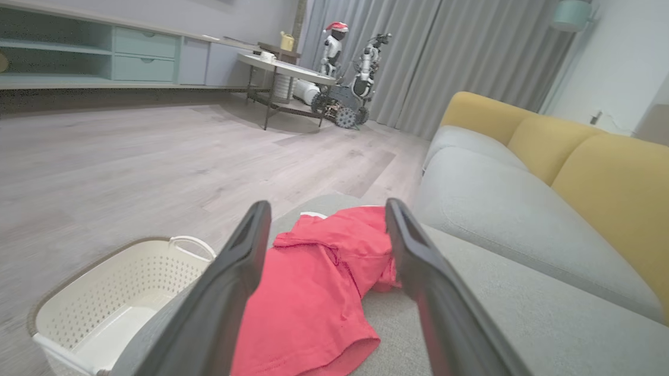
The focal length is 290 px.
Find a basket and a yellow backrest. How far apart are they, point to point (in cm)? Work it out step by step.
Basket: at (94, 311), depth ~ 52.0 cm
Yellow backrest: at (630, 182), depth ~ 93.8 cm
Offset in the image plane ~ 148.8 cm
Depth offset = 93.8 - 52.0 = 41.8 cm
Straight-line distance = sqrt(offset in the image plane**2 + depth offset**2) = sqrt(148.8**2 + 41.8**2) = 154.6 cm
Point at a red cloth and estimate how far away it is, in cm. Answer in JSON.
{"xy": [308, 338], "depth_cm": 26.4}
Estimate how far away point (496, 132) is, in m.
2.548
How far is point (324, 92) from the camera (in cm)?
303.5
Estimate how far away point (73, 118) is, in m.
1.398
